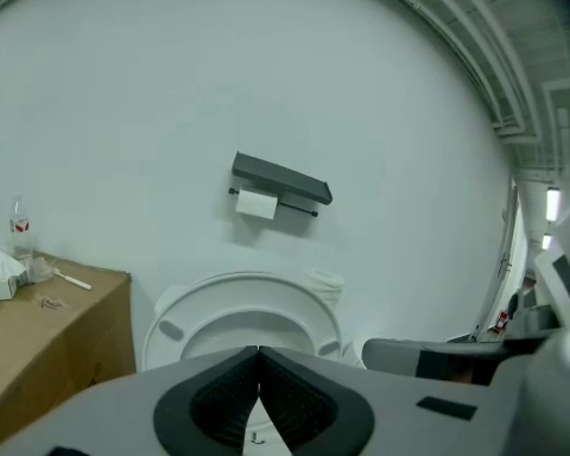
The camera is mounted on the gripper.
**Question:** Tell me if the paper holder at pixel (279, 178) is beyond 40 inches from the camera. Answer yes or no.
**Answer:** no

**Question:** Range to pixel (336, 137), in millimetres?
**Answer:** about 595 millimetres

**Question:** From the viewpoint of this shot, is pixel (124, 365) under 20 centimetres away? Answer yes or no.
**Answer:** no

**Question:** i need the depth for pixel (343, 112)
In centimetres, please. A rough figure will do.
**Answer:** about 60 centimetres

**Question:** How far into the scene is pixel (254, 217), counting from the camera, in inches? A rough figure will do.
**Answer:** about 21 inches

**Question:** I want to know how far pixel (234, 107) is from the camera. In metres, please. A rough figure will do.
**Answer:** about 0.48 metres

